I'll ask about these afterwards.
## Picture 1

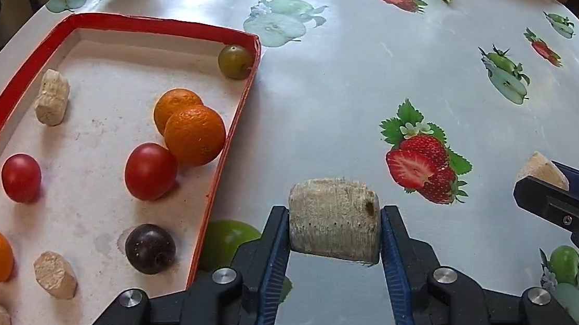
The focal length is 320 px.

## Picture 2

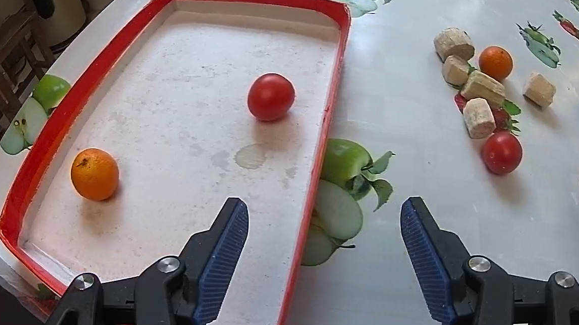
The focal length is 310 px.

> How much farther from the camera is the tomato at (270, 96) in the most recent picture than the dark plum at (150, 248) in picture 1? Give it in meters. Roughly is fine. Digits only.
0.07
